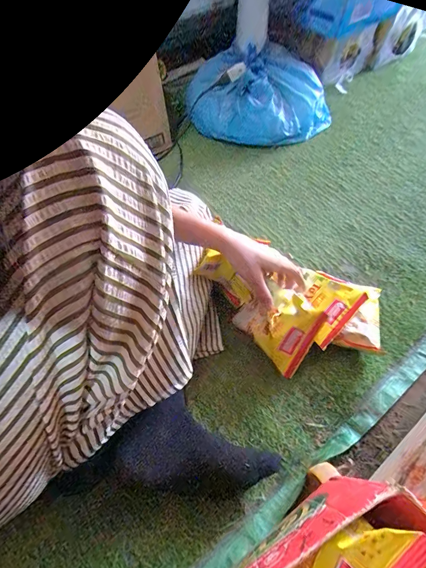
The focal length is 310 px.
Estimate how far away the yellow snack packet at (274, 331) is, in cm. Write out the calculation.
Endpoints: (242, 306), (304, 358)
Actual size ≈ 12.7 cm
Size in the image = √((304 - 242)² + (358 - 306)²) = 81 px
Depth = focal length · actual size / size in the image = 310 · 12.7 / 81 = 48.6 cm
